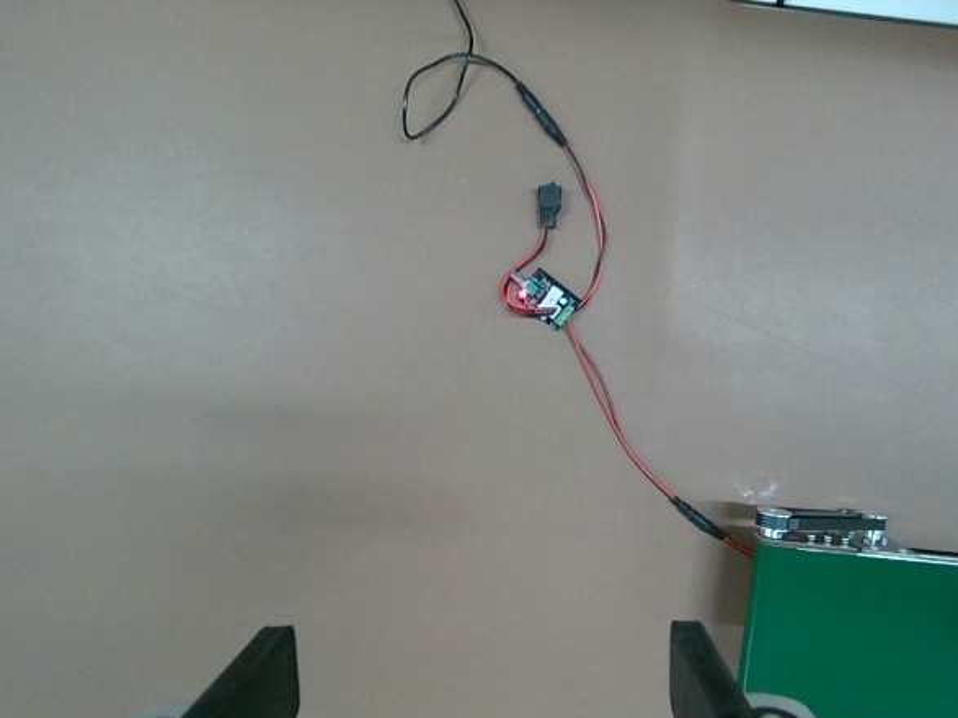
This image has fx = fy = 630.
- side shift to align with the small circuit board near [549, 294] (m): right 0.029
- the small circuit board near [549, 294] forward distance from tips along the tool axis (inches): 16.2
